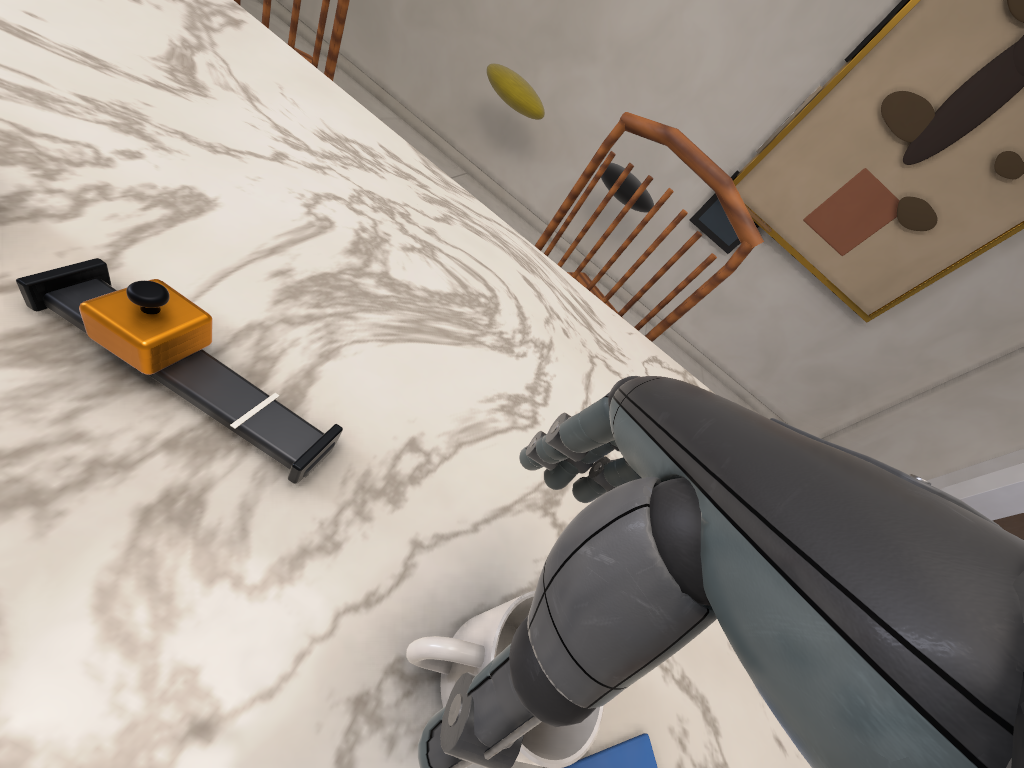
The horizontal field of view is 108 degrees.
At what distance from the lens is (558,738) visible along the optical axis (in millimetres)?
228

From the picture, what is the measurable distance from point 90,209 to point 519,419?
1.438 ft

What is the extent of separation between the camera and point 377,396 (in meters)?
0.363

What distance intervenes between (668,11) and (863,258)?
183.7cm

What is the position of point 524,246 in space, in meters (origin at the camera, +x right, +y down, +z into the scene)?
(0.025, -0.279, 0.753)

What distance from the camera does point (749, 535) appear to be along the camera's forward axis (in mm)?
63

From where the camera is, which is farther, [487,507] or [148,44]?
[148,44]

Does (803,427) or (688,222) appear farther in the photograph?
(803,427)

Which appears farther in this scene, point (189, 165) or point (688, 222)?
point (688, 222)

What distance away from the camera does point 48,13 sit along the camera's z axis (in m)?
0.427

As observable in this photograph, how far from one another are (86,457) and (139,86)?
1.575ft

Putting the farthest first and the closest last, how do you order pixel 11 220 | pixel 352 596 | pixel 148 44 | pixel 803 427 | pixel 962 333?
1. pixel 803 427
2. pixel 962 333
3. pixel 148 44
4. pixel 11 220
5. pixel 352 596

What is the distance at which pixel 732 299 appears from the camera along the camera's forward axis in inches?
107.18

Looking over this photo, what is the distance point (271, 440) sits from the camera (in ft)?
0.900

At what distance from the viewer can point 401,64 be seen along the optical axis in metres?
2.552

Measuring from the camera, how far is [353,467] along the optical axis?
1.017ft

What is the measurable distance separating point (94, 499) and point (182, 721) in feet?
0.437

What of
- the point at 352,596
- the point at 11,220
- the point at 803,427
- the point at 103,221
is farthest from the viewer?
the point at 803,427

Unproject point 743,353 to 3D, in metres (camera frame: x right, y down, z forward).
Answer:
(1.819, -0.240, 2.917)

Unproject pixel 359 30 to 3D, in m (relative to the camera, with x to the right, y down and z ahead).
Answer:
(-1.034, -2.397, 2.519)

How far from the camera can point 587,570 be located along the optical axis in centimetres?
8.4

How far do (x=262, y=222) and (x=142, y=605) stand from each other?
376 mm

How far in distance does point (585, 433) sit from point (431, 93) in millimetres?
3233
